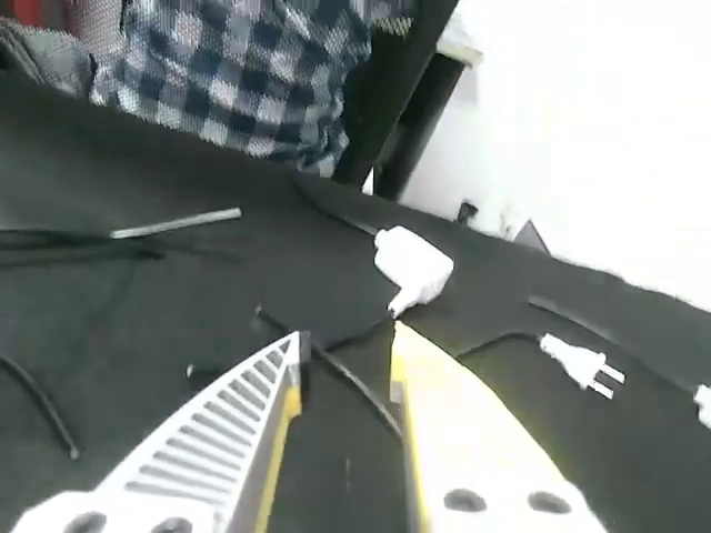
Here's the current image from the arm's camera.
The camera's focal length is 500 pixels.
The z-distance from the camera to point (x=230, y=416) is 0.098m.
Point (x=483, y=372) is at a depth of 0.294m.
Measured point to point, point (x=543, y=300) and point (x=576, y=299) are 0.038m apart.
